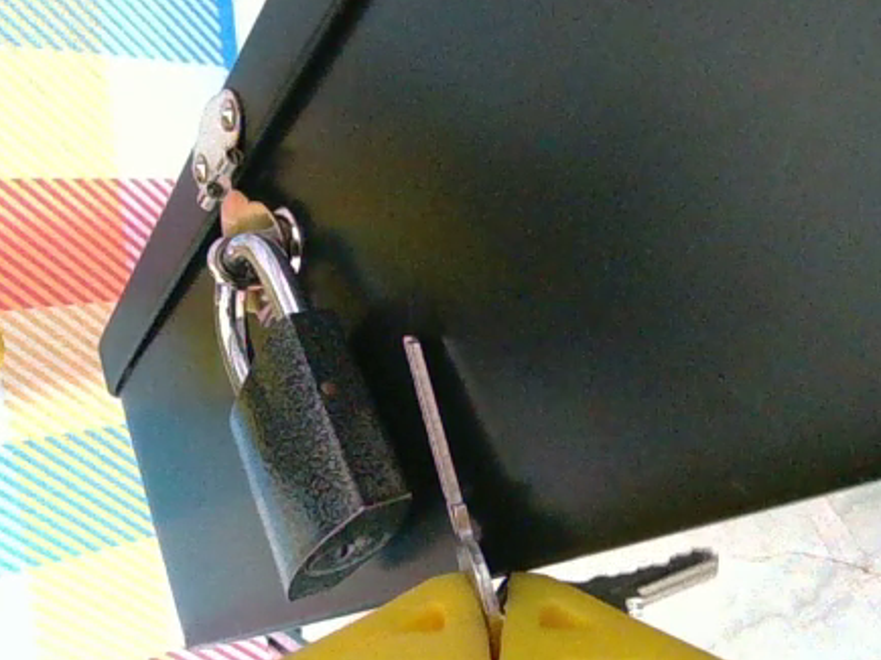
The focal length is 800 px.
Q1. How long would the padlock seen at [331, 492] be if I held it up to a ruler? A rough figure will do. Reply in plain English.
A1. That's around 5 cm.

